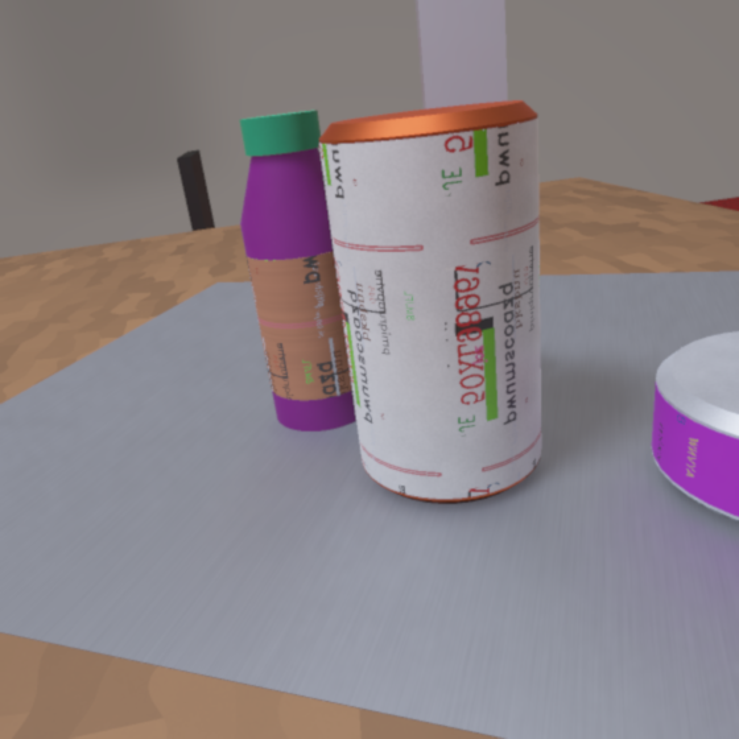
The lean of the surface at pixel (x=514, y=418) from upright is 0°.
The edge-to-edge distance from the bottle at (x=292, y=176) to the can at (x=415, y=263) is 2.0 cm.
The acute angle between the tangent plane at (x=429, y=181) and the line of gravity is 0°.
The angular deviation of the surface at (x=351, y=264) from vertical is 0°.
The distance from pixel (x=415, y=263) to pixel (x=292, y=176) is 8.3 cm.
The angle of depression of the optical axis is 23°.
